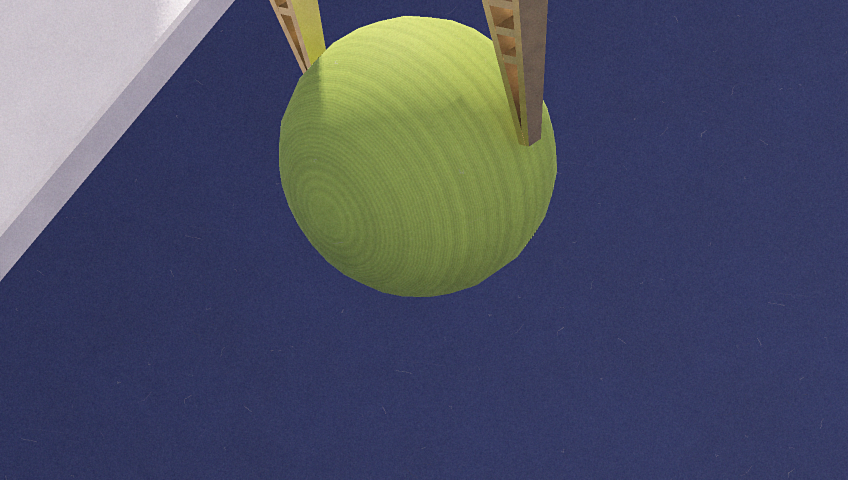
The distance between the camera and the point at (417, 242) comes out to six hundred fifty-three millimetres.
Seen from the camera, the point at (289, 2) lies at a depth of six hundred ninety-four millimetres.
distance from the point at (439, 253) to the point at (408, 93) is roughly forty-seven millimetres
